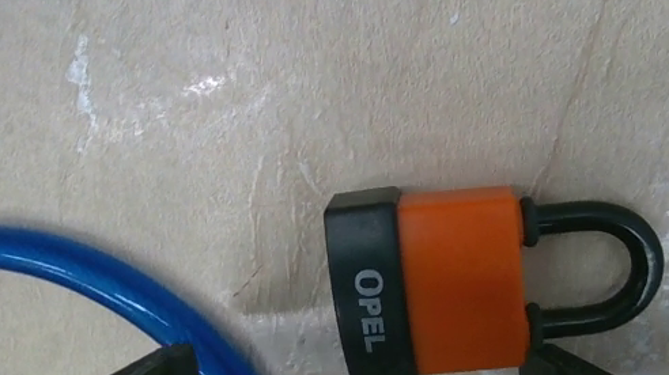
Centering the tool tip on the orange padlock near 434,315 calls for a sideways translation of 1.7 centimeters to the right.
